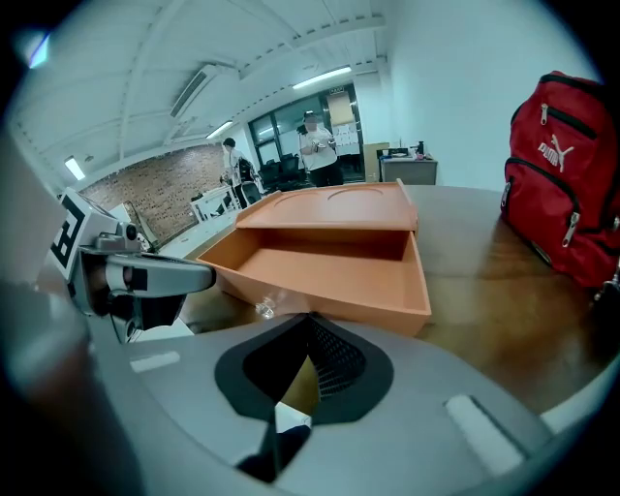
### Where along the depth axis is the spot at x=292, y=146, counting from the camera?
A: 3.84 m B: 5.41 m
A: 3.84 m

### What depth would a depth sensor at the camera report for the spot at x=214, y=229?
A: 3.21 m B: 5.61 m
A: 3.21 m

### Please report the distance between the lens and the spot at x=447, y=251.
A: 0.09 m B: 0.35 m C: 0.17 m
C: 0.17 m

### How far away from the viewer does the spot at x=365, y=136 sit?
A: 2.82 m B: 1.56 m C: 0.87 m D: 5.09 m
A: 2.82 m

